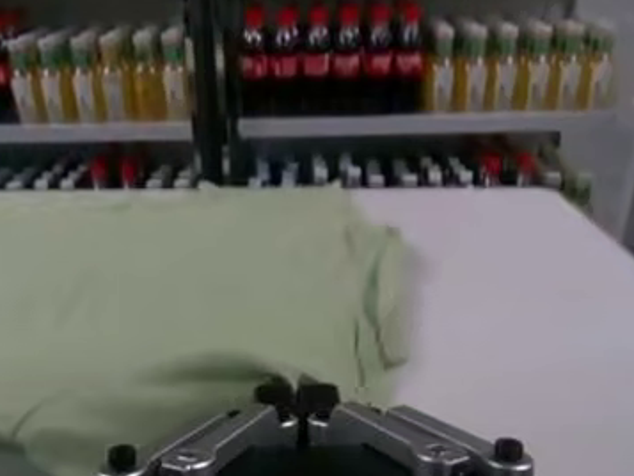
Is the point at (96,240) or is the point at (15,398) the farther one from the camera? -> the point at (96,240)
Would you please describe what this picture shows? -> A robotic gripper is at a light green cloth lying on a white table, with shelves of bottled drinks in the background.
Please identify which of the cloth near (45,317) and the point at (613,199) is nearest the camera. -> the cloth near (45,317)
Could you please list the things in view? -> Green cloth, white table, bottles, shelves, gripper
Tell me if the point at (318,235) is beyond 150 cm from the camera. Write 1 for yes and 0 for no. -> 0
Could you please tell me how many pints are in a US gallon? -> There are eight pints in a US gallon.
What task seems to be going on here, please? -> Handling a cloth, perhaps folding it
